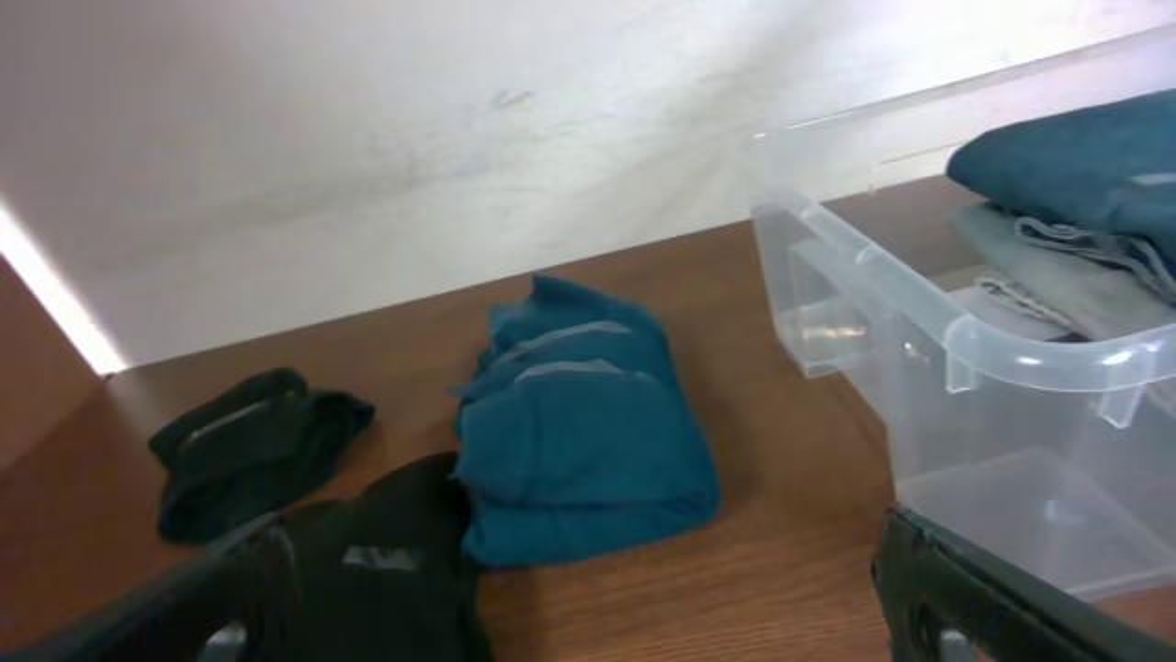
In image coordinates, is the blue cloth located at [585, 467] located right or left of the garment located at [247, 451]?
right
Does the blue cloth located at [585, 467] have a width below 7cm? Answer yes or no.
no
